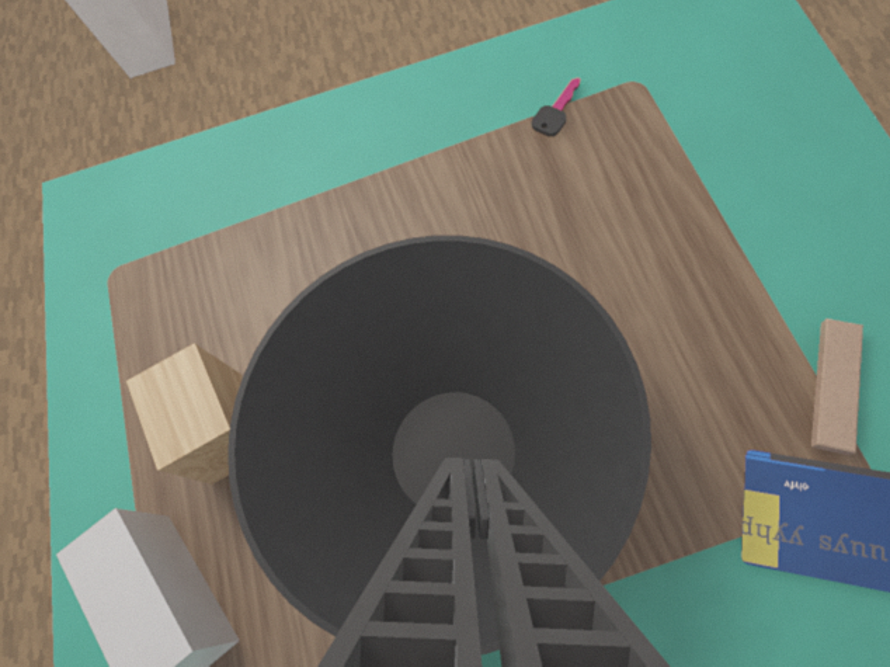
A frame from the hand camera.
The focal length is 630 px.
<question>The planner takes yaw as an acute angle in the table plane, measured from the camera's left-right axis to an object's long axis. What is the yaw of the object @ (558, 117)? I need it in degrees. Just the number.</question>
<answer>55</answer>
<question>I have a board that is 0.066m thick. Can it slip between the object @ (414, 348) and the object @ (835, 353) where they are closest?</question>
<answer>Yes.</answer>
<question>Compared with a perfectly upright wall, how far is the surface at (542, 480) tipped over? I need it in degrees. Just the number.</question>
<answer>39</answer>
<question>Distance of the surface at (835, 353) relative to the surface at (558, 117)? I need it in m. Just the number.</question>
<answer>0.206</answer>
